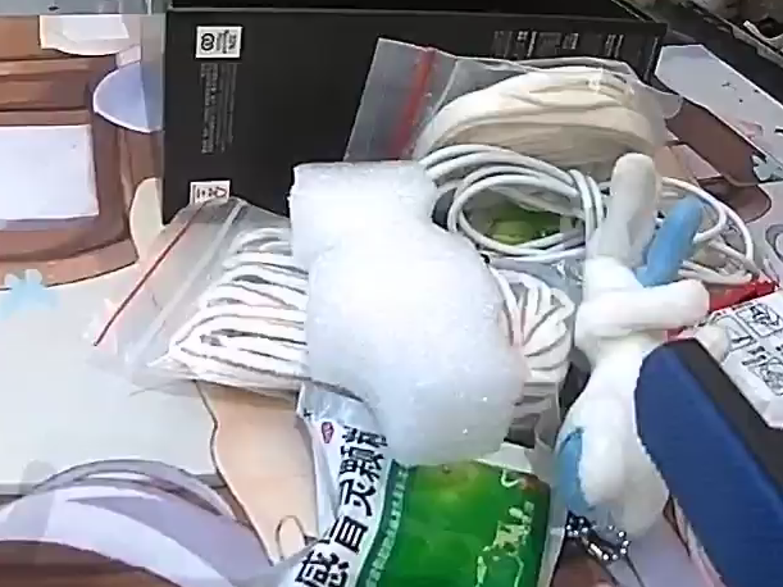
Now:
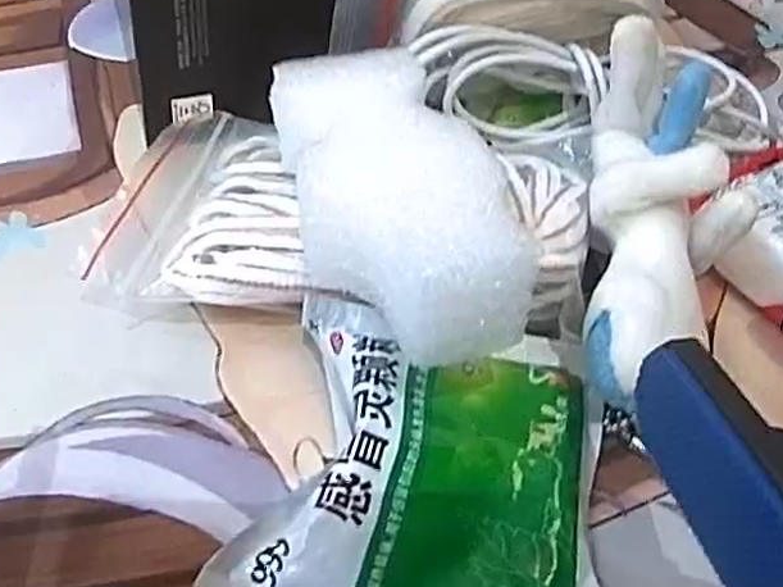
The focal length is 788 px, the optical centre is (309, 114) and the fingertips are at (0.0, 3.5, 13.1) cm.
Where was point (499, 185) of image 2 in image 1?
[493, 305]
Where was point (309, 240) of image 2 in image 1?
[313, 336]
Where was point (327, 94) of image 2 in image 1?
[342, 200]
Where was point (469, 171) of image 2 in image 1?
[468, 290]
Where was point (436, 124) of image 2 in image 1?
[440, 241]
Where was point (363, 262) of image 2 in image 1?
[362, 363]
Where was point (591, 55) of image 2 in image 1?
[592, 182]
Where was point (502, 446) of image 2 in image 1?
[469, 542]
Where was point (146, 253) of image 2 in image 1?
[156, 327]
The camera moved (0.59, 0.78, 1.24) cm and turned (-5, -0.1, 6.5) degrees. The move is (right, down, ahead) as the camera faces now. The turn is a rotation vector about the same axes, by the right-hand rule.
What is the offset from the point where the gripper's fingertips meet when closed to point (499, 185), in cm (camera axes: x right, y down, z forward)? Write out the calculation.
Match in image 1: (493, 305)
Lens distortion: too large to triangulate
Depth by eye ≈ 14.3 cm
Right of the camera = (x − centre x) × depth ÷ focal length = (499 − 309) × 14.3 ÷ 788 = 3.4 cm
Down from the camera = (y − centre y) × depth ÷ focal length = (185 − 114) × 14.3 ÷ 788 = 1.3 cm
From the fingertips = (right, down, depth) − fingertips = (3.4, 1.3, 14.3) − (0.0, 3.5, 13.1) = (3.4, -2.2, 1.2) cm
Between the fingers? no
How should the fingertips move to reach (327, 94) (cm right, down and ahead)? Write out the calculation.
Match in image 1: (342, 200)
Lens distortion: small
With the camera's turn undone = (342, 200) rotated by (5, 0.1, -6.5) degrees = (349, 127)
Shift in y = 127 − 94 = 33 px
Pixels from centre = 127 − 114 = 13 px
Depth = (focal length × move down − pixels from centre × move ahead) ÷ shift = (788 × 0.78 − 13 × 1.24) ÷ 33 = (614.64 − 16.12) ÷ 33 = 598.52 ÷ 33 = 18.1 cm
Right of the camera = (x − centre x) × depth ÷ focal length = (327 − 309) × 18.1 ÷ 788 = 0.4 cm
Down from the camera = (y − centre y) × depth ÷ focal length = (94 − 114) × 18.1 ÷ 788 = -0.5 cm
From the fingertips = (right, down, depth) − fingertips = (0.4, -0.5, 18.1) − (0.0, 3.5, 13.1) = (0.4, -4.0, 5.0) cm
Between the fingers? no
